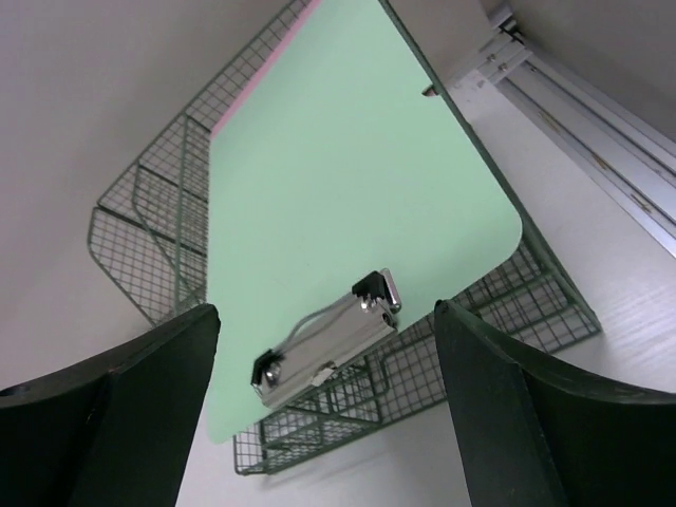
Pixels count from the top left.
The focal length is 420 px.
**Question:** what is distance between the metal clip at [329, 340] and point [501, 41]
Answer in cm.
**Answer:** My estimate is 51.1 cm.

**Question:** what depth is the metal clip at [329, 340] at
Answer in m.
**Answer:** Maybe 0.195 m.

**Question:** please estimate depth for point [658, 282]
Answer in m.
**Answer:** Its depth is about 0.329 m.

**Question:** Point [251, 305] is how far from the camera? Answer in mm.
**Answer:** That's 258 mm.

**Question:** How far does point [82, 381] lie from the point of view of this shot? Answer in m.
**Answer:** It's about 0.078 m away.

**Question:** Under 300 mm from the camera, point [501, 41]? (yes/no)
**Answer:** No.

